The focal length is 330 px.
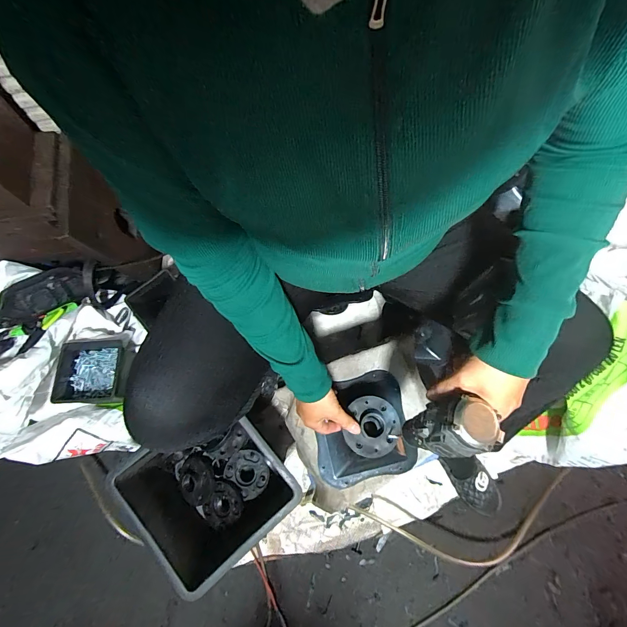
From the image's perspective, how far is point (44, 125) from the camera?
0.693 metres

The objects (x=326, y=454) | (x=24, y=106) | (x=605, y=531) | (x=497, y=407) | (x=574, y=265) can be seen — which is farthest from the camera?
(x=605, y=531)

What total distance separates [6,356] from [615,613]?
58.02 inches

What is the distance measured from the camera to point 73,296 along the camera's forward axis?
0.701 meters

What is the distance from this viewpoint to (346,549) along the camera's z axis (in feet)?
2.529

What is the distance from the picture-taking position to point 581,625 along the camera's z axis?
0.747 meters

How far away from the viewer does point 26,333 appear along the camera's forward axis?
2.163ft

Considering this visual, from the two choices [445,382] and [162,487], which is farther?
[162,487]

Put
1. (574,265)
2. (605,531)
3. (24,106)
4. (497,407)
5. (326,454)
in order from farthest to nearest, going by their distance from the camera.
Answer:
(605,531) → (24,106) → (326,454) → (497,407) → (574,265)

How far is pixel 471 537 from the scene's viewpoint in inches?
31.02

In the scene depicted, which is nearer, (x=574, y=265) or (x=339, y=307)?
(x=574, y=265)

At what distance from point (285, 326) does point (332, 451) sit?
0.280 meters

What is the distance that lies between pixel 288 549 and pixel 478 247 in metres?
0.778

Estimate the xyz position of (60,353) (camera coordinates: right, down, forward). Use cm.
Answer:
(-52.9, 8.5, 67.4)

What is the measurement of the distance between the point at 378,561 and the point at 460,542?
0.671 feet

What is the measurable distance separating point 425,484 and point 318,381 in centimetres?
55.2

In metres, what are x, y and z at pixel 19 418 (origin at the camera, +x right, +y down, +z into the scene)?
(-0.560, 0.201, 0.609)

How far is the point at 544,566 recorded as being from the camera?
0.779m

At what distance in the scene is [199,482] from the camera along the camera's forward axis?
683 mm

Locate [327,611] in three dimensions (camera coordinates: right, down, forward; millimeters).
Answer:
(31, 684, 736)

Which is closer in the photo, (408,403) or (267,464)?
(408,403)

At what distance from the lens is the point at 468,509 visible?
2.635ft

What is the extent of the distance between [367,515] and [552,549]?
0.455 metres
